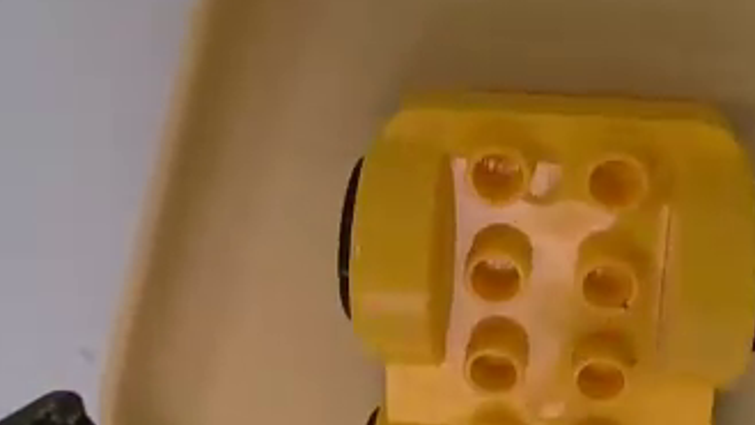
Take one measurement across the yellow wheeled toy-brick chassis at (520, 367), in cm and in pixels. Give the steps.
Physical span ~ 5.4 cm
Endpoints: (379, 362), (739, 375)
Apparent span = sqrt((739 - 379)**2 + (375 - 362)**2) = 360 px
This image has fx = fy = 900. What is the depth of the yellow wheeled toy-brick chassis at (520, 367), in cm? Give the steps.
Distance = focal length * physical span / apparent span = 900 * 5.4 / 360 = 13.5 cm
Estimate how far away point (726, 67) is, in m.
0.143
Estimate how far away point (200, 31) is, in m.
0.140
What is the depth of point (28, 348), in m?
0.175
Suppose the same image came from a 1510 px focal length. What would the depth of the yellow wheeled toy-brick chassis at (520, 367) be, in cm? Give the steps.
Distance = focal length * physical span / apparent span = 1510 * 5.4 / 360 = 22.7 cm
